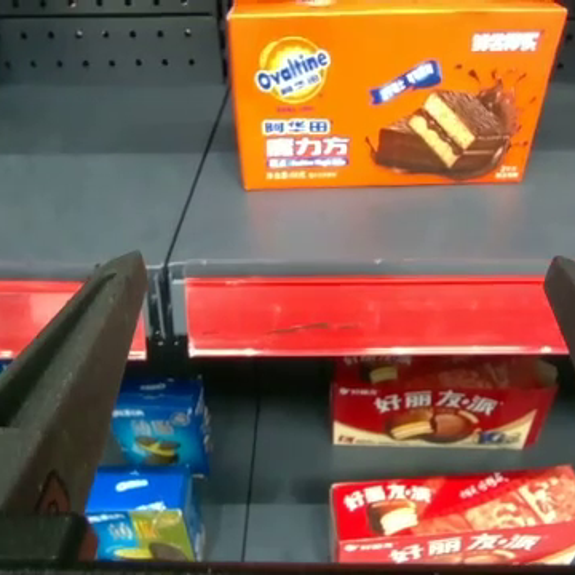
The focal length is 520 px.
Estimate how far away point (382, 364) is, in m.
0.644
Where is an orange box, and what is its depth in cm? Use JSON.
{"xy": [390, 88], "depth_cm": 30.1}
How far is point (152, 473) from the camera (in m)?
0.512
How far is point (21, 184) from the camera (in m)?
0.341
